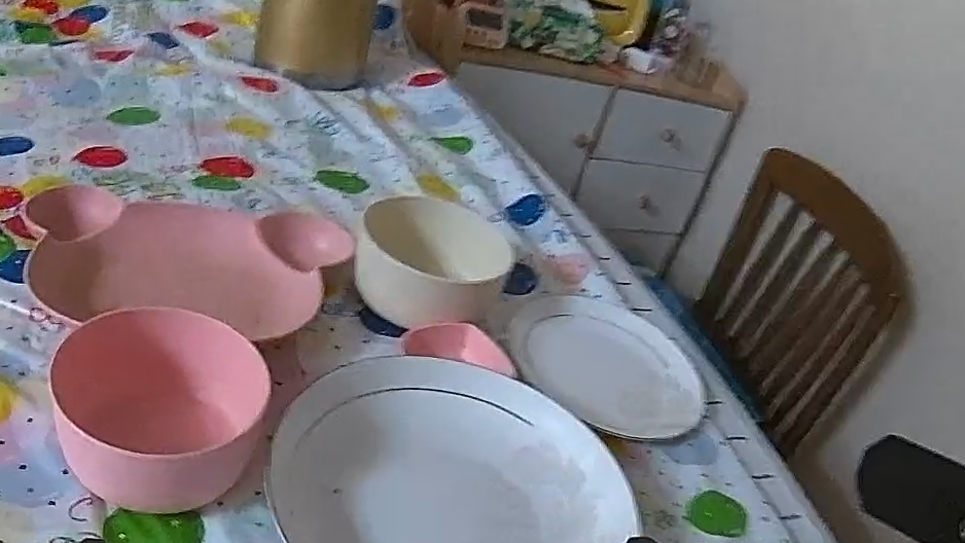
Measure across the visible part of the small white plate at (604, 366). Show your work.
Physical size ≈ 16.6 cm
Edges: (518, 306), (698, 426)
Apparent size = √((698 - 518)² + (426 - 306)²) = 216 px
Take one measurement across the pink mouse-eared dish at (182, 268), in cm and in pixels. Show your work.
Physical size ≈ 20.5 cm
Edges: (35, 247), (323, 282)
Apparent size = √((323 - 35)² + (282 - 247)²) = 290 px
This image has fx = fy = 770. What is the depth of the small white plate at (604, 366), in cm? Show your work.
Depth = focal length × physical size / apparent size = 770 × 16.6 / 216 = 59.2 cm
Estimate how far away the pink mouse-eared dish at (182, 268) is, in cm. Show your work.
Depth = focal length × physical size / apparent size = 770 × 20.5 / 290 = 54.4 cm
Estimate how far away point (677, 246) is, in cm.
147.8
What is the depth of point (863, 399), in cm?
108.6
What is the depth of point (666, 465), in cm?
50.5
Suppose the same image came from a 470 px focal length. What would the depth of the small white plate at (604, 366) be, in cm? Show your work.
Depth = focal length × physical size / apparent size = 470 × 16.6 / 216 = 36.1 cm
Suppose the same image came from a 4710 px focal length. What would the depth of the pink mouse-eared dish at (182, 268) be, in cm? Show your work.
Depth = focal length × physical size / apparent size = 4710 × 20.5 / 290 = 332.9 cm
